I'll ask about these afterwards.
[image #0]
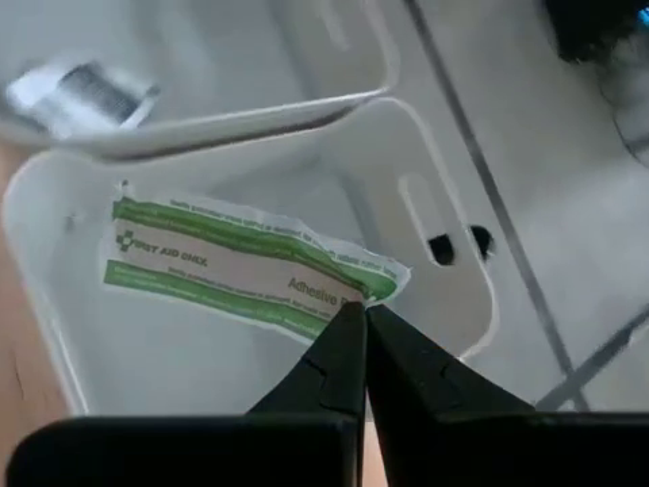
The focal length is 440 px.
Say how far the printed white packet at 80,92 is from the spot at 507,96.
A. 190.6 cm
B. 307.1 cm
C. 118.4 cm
A. 190.6 cm
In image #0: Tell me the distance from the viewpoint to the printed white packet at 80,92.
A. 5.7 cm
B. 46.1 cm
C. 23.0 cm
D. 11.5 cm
C. 23.0 cm
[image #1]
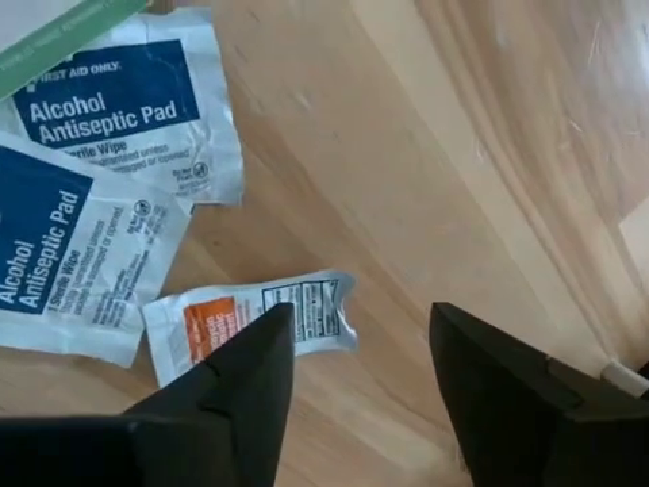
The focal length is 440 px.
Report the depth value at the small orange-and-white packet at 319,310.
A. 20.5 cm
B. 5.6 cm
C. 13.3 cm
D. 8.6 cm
C. 13.3 cm
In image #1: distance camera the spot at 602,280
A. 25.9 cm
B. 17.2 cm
B. 17.2 cm
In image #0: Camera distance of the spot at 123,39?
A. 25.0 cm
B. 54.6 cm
A. 25.0 cm
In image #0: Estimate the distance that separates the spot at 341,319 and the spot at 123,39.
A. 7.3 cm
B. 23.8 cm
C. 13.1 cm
B. 23.8 cm
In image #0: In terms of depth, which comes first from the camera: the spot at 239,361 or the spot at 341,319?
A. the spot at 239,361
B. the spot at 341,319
B. the spot at 341,319
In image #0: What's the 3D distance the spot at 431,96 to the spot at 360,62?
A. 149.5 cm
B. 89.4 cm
A. 149.5 cm
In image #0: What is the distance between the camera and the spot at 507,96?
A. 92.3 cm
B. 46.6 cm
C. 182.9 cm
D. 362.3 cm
C. 182.9 cm
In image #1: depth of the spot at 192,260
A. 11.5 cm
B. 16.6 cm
A. 11.5 cm
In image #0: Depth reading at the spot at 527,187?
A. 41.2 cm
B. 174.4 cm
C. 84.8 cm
B. 174.4 cm
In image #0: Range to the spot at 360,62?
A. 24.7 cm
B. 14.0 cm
A. 24.7 cm
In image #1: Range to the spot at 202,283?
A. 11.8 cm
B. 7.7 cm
A. 11.8 cm
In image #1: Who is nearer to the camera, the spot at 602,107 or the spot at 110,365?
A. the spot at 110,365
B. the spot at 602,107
A. the spot at 110,365
